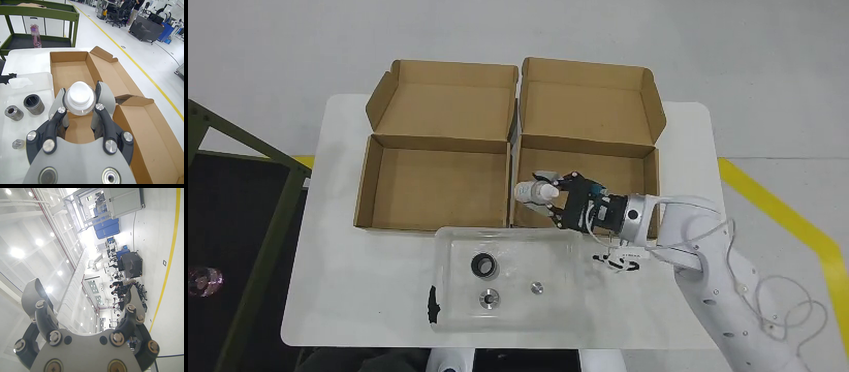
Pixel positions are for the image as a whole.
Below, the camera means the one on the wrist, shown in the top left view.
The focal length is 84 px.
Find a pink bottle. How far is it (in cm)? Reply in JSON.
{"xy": [35, 36], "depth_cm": 74.6}
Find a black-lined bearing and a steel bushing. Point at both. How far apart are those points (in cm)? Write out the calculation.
Black-lined bearing: at (33, 105), depth ≈ 25.9 cm
Steel bushing: at (13, 113), depth ≈ 25.4 cm
Gap across the image ≈ 6.9 cm
Depth gap = 25.9 − 25.4 = 0.5 cm
Straight-line distance = √(gap across the image² + depth gap²) = √(6.9² + 0.5²) = 6.9 cm
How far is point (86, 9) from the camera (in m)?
4.002
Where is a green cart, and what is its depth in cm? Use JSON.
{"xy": [27, 10], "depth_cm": 49.6}
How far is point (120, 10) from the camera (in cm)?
277.7
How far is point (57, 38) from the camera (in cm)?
95.0
